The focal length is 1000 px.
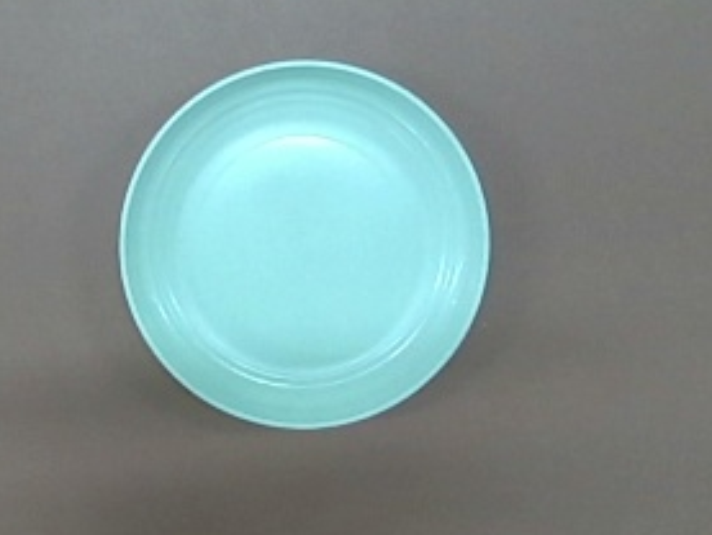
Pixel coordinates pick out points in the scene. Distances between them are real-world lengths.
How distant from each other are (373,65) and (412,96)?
3.8 cm

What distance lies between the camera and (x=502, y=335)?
577 mm

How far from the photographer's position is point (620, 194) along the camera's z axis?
0.573 metres

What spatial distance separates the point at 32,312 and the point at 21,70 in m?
0.134

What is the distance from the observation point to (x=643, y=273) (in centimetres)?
58.1

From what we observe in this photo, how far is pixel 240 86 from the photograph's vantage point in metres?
0.523

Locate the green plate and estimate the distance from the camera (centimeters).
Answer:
[304,243], 55.3 centimeters

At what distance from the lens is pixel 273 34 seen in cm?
54.2

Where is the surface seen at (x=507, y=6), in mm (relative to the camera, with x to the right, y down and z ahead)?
(80, -140, 554)

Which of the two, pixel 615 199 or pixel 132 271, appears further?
pixel 615 199

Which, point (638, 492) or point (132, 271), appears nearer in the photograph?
point (132, 271)

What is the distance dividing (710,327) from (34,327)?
383mm

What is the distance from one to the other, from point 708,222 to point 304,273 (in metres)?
0.226

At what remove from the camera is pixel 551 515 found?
0.594m

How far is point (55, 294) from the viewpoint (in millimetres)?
547

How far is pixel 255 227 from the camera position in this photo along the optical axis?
21.63 inches

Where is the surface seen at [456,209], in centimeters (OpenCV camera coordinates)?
(5.2, -3.1, 54.6)
